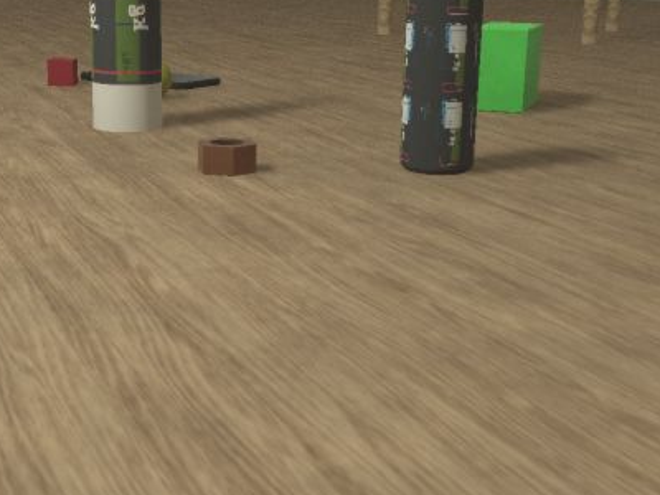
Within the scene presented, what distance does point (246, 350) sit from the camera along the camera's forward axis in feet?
1.44

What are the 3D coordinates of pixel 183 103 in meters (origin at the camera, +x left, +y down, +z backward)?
(0.149, -0.147, -1.128)

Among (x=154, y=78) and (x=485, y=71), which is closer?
(x=154, y=78)

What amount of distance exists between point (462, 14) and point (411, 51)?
0.144ft

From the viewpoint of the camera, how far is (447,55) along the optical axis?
2.520ft

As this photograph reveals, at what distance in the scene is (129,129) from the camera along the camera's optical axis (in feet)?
3.09

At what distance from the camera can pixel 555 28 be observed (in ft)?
7.79

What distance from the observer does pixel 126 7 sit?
3.004 feet

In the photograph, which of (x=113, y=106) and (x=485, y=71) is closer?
(x=113, y=106)

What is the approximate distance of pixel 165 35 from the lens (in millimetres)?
1985

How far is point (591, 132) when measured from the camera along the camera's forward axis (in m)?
1.00

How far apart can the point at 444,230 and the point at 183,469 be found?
330 millimetres

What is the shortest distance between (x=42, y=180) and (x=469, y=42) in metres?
0.31

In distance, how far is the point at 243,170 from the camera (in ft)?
2.55

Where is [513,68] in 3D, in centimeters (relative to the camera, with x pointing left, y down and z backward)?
(-18.0, -17.5, -109.9)

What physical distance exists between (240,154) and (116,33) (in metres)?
0.22
